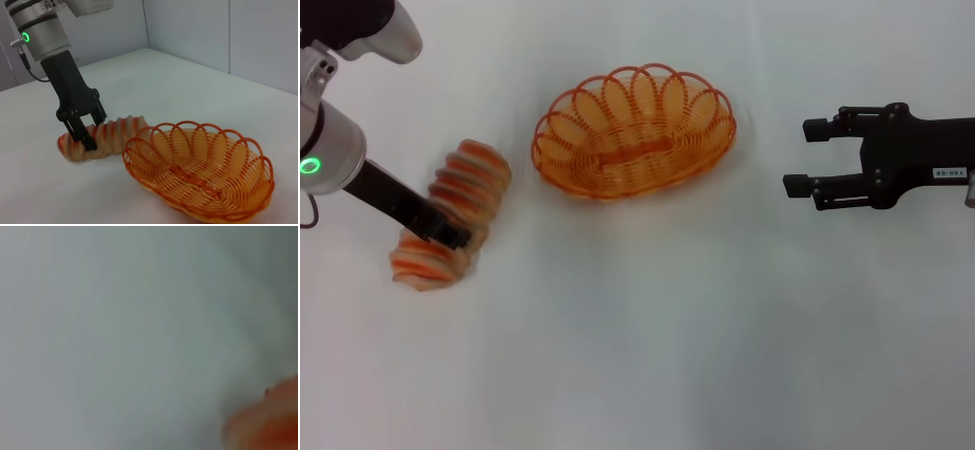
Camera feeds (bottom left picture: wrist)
How far is the surface at (41, 378) from me, looking through this camera?
20.7 cm
distance camera the surface at (128, 373)
20.8 cm
distance camera the surface at (275, 361)
20.9 cm
i need the depth for the surface at (184, 339)
21.1 cm
For the log: distance between the surface at (240, 401) and the surface at (275, 361)?
1.7 cm
